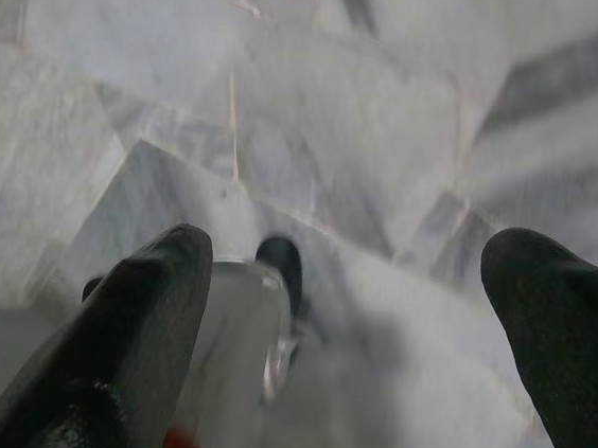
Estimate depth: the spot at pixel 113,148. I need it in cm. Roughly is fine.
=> about 67 cm
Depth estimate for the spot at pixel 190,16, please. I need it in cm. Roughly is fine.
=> about 68 cm
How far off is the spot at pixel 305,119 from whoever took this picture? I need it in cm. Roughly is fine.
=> about 65 cm
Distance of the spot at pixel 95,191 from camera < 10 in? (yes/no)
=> no
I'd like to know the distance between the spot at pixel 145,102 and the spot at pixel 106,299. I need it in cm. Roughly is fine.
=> about 67 cm
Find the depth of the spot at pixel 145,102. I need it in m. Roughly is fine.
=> about 0.67 m
